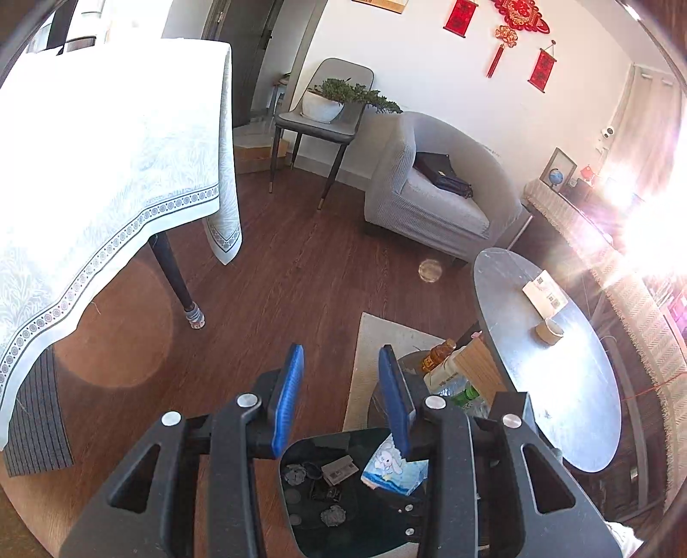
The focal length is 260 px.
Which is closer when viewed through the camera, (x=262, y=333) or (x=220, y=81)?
(x=220, y=81)

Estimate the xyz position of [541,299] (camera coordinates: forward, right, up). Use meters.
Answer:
(0.352, 0.340, -0.025)

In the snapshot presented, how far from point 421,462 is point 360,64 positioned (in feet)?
5.893

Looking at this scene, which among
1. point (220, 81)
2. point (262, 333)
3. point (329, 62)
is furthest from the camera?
point (329, 62)

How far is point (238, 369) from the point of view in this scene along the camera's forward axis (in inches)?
26.25

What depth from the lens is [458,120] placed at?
130.0 centimetres

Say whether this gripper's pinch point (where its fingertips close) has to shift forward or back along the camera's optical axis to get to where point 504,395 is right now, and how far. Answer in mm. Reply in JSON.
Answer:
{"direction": "forward", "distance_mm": 32}

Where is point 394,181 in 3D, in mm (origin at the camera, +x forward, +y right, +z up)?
(1055, 231, 440)

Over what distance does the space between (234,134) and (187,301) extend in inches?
78.18

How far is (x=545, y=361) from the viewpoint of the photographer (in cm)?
27.3

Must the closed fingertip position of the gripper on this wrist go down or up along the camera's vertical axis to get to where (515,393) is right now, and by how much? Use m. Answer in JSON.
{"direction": "down", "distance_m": 0.050}

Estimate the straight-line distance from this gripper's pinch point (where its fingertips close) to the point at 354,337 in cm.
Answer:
75.7

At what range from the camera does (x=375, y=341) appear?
0.883 metres

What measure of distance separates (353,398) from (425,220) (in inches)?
33.00

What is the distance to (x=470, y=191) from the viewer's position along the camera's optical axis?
124.5 centimetres

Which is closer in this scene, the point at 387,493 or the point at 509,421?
the point at 509,421

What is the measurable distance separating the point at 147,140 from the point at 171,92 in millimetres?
68

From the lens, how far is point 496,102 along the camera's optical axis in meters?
1.142

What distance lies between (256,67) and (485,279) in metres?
2.771

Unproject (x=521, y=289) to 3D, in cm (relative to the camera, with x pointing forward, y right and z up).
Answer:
(38.8, 31.8, -0.9)

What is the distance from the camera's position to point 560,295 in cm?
33.8

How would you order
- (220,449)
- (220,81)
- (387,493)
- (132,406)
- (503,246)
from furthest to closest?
(503,246), (132,406), (220,81), (387,493), (220,449)

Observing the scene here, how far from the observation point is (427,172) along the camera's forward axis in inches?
48.78

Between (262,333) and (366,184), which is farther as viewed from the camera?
(366,184)

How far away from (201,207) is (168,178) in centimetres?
8.5

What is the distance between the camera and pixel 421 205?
110.0 centimetres

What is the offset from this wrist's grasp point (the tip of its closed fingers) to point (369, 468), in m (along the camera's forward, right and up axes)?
(0.090, 0.029, -0.152)
